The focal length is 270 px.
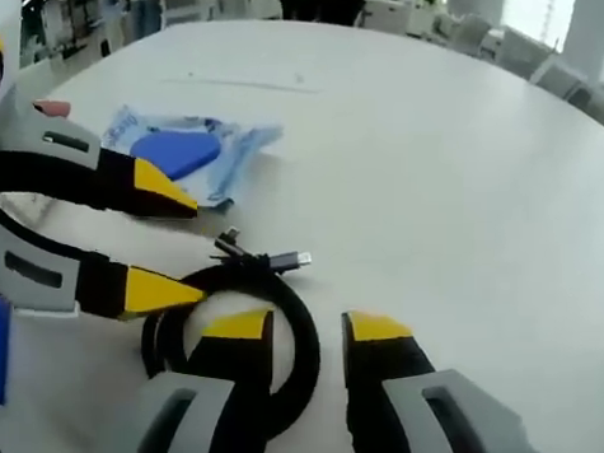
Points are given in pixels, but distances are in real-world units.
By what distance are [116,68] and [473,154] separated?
768 mm

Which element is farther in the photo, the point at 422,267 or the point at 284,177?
the point at 284,177

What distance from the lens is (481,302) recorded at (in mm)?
159

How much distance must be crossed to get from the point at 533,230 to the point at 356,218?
19.1 cm

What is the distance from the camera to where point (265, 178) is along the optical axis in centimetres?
23.0

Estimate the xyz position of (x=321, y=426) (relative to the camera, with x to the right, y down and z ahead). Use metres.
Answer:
(0.010, 0.109, 0.116)

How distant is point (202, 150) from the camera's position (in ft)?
0.723

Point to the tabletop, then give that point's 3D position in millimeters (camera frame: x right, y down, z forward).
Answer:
(502, 187), at (221, -36, 234)

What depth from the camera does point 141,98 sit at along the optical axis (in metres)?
0.338

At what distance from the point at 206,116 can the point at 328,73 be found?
0.225 meters

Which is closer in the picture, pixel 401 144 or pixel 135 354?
pixel 135 354

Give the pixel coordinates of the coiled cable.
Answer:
(307,342)

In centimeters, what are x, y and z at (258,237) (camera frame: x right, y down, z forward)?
(-3.1, 0.8, 19.2)

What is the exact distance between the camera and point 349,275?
175mm

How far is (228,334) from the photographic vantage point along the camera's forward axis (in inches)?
3.41

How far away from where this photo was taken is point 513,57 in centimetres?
140.5

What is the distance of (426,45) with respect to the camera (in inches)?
25.05

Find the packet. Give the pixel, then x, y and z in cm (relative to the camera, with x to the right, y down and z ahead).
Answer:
(186, 152), at (-10.6, -6.5, 22.2)

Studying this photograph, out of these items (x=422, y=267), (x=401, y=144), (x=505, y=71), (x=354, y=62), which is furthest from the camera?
(x=505, y=71)

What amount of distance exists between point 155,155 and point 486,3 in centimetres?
493.2
